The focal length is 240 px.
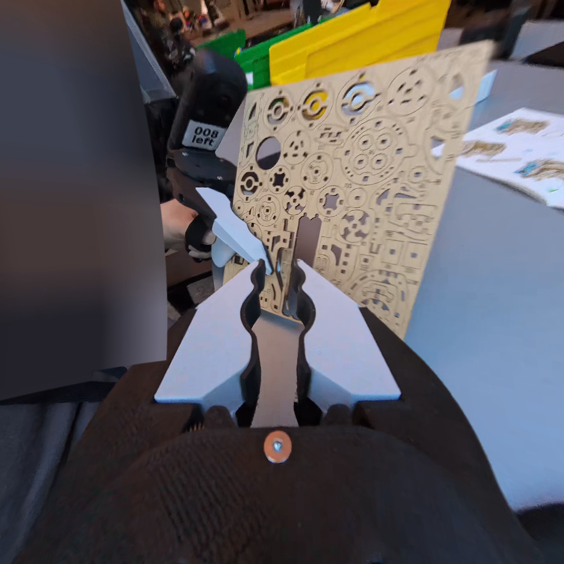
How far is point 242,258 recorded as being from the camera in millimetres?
218

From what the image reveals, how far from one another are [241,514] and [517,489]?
165mm

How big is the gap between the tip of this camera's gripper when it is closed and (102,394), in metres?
0.178

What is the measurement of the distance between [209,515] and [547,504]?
174mm

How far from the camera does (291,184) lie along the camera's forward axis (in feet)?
0.608

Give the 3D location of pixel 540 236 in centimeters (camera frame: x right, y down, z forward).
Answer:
(22.1, -3.9, 20.2)

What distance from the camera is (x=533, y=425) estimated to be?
0.134 m

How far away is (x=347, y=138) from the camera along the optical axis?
0.160m

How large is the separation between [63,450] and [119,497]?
0.600ft

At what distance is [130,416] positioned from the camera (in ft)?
0.195

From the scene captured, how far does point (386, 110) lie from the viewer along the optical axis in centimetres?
14.5

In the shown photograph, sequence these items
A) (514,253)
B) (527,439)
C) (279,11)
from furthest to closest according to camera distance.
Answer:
(279,11) → (514,253) → (527,439)

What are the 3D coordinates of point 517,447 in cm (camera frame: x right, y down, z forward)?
(13.0, 9.1, 13.1)

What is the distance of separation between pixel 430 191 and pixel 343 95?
3.47 inches

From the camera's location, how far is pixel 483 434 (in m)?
0.138

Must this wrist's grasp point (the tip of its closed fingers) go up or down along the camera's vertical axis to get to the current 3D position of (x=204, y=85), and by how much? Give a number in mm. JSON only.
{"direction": "up", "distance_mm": 141}

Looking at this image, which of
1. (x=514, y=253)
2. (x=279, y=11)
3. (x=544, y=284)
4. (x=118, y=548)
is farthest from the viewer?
(x=279, y=11)

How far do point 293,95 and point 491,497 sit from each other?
0.747 ft

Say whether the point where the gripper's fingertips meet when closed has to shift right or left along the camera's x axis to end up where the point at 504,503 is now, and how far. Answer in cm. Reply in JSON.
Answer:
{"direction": "right", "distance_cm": 4.4}

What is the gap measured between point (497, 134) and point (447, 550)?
16.64 inches

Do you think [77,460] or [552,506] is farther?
[552,506]

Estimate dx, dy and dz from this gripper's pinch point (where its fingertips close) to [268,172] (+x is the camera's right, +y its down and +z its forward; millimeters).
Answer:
(-9, -77, 42)

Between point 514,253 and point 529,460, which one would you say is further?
point 514,253

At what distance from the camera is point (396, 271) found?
0.148 metres

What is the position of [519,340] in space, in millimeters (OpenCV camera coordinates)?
(161, 40, 161)

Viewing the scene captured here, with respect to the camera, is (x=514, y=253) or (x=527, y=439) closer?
(x=527, y=439)

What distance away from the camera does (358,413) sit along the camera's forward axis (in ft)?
0.205
